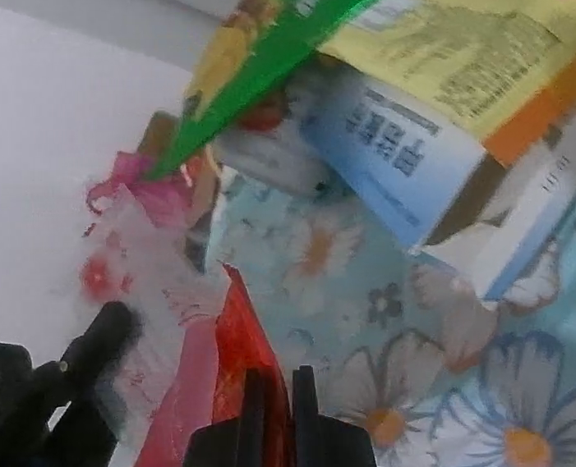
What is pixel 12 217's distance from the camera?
3.399 feet

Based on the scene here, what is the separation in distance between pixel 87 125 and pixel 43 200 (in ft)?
0.677

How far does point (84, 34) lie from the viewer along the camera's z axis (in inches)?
36.74

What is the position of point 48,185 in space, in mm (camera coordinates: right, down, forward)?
(-551, -118, 1080)

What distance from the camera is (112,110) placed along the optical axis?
1021 mm

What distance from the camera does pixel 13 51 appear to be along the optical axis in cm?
89.3

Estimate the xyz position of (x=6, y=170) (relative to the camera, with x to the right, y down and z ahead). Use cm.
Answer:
(-64.1, -15.4, 103.4)

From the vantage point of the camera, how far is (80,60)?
94.1 cm

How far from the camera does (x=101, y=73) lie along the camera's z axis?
3.176ft

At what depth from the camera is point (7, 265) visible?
101.4 cm

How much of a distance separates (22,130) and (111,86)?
0.227 m

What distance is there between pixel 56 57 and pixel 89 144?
214 millimetres

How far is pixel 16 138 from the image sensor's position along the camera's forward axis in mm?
1001

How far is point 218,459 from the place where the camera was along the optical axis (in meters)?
0.082

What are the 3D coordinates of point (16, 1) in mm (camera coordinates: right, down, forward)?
(-563, -496, 876)
